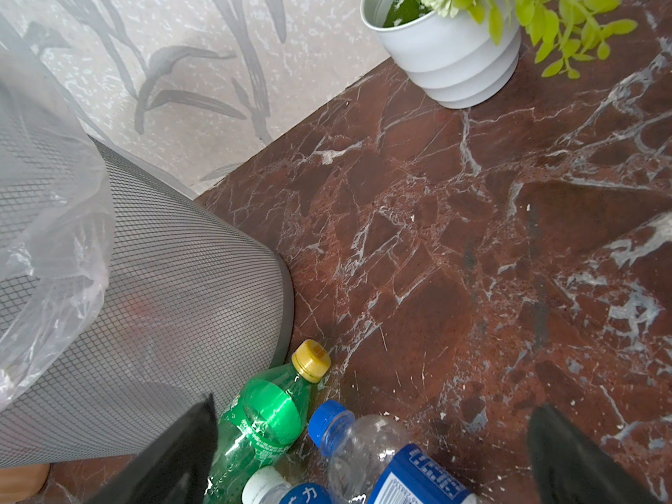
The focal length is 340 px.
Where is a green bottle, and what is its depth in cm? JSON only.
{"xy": [264, 420], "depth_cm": 26.4}
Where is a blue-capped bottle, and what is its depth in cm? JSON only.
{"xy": [388, 485], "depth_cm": 19.0}
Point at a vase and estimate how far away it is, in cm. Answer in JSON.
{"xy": [448, 54], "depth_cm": 27.3}
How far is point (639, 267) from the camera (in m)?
0.212
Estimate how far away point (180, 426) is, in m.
0.081
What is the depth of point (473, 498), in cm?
18.5
